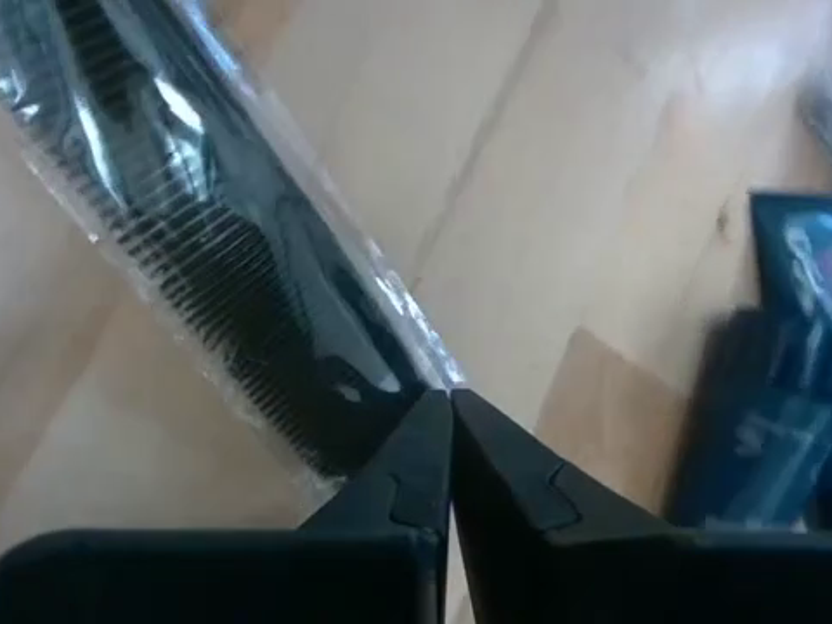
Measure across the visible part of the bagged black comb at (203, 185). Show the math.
Real span ~ 3.2 cm
Opposite edges: (113, 253), (266, 140)
Span in pixels = sqrt((266 - 113)**2 + (253 - 140)**2) = 190 px
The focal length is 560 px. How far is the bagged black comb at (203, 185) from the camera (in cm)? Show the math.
Distance = focal length * real span / span in pixels = 560 * 3.2 / 190 = 9.4 cm
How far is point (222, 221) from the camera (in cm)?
9.5
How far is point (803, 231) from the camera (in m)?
0.160
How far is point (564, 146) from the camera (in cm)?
12.9
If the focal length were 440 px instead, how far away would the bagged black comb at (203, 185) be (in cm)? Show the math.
Distance = focal length * real span / span in pixels = 440 * 3.2 / 190 = 7.4 cm
